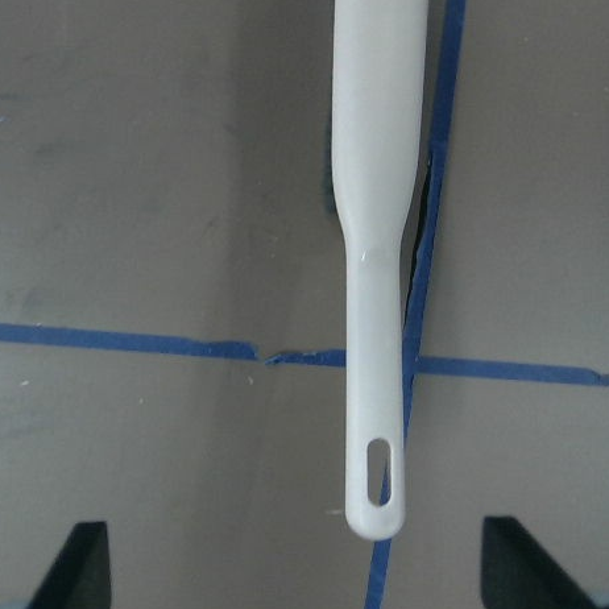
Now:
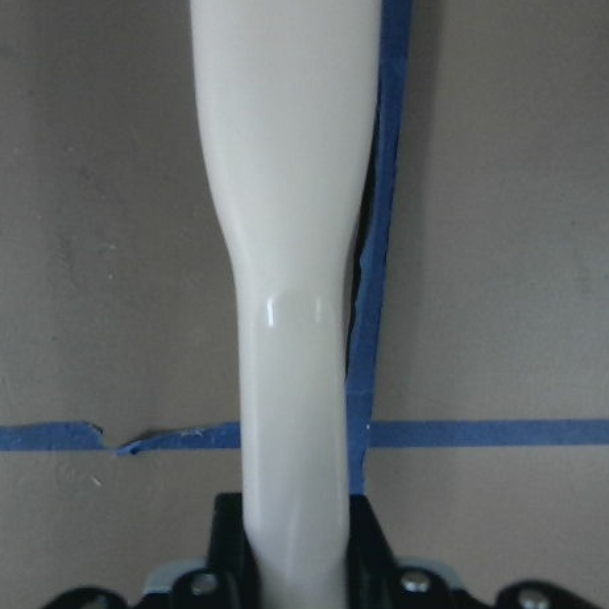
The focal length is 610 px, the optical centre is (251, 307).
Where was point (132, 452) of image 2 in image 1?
[274, 362]
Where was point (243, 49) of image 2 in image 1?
[371, 141]
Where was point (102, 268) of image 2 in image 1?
[268, 251]
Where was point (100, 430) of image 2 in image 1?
[256, 348]
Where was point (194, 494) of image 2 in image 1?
[308, 394]
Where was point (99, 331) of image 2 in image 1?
[263, 288]
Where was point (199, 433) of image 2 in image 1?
[314, 354]
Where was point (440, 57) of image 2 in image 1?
[466, 142]
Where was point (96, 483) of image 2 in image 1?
[251, 381]
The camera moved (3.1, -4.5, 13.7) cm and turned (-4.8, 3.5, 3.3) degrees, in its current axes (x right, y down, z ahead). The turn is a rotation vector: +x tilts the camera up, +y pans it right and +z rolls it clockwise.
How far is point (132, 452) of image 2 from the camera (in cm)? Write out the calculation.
Match in image 1: (274, 362)
Lens distortion: small
With the camera's turn undone = (274, 362) rotated by (4.8, -3.5, -3.3) degrees = (238, 310)
Parallax in y = 310 − 452 = -142 px
Pixels from centre = 310 − 307 = 3 px
Depth = (focal length × move down − pixels from centre × move ahead) ÷ parallax = (610 × (-4.5) − 3 × 13.7) ÷ (-142) = (-2745 − 41.1) ÷ (-142) = -2786.1 ÷ (-142) = 19.6 cm
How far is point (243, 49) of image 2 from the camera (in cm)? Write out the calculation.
Match in image 1: (371, 141)
Lens distortion: small
With the camera's turn undone = (371, 141) rotated by (4.8, -3.5, -3.3) degrees = (324, 81)
Parallax in x = 324 − 243 = 81 px
Pixels from centre = 324 − 251 = 73 px
Depth = (focal length × move right − pixels from centre × move ahead) ÷ parallax = (610 × 3.1 − 73 × 13.7) ÷ 81 = (1891 − 1000.1) ÷ 81 = 890.9 ÷ 81 = 11.0 cm
